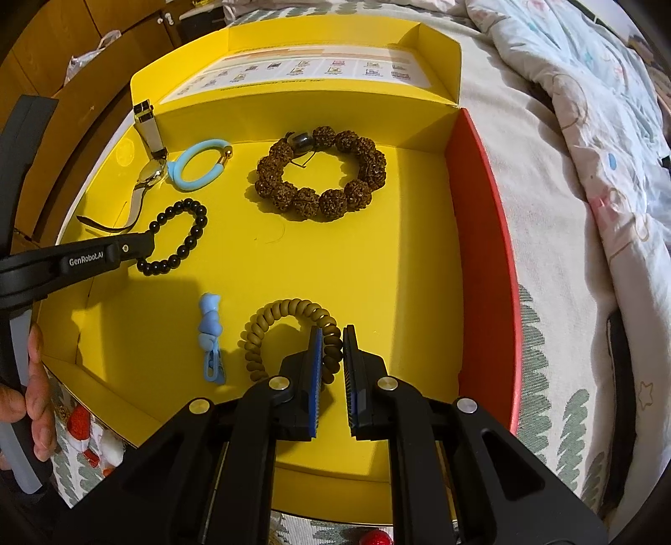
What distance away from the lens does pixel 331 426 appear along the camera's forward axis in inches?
4.80

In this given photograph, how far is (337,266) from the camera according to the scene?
159mm

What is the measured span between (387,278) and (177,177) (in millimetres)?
198

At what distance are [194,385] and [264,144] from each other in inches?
8.10

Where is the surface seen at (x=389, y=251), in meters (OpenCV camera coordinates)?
(0.037, -0.011, 0.162)

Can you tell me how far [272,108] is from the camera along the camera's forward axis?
0.18 m

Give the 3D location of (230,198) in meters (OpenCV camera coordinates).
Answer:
(-0.080, -0.056, 0.188)

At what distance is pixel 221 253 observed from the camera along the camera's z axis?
0.551 feet

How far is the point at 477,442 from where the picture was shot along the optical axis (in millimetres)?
49

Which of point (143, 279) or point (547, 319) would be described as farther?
point (143, 279)

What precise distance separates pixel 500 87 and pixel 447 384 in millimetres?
371

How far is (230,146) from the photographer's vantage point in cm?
20.9

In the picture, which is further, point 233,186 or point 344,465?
point 233,186

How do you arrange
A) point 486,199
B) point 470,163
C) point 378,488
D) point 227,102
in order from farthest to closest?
point 227,102, point 470,163, point 486,199, point 378,488

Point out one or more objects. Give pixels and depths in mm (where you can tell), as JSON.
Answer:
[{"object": "patterned quilt", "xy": [587, 126]}, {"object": "brown seed-bead bracelet", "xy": [323, 168]}, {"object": "open yellow lid", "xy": [302, 63], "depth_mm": 210}, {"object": "olive coil hair tie", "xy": [265, 323]}, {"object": "blue hair clip", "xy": [212, 336], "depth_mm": 135}]

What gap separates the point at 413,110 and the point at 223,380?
0.23 metres

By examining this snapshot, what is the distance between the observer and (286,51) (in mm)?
254

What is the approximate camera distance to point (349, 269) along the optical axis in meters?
0.16
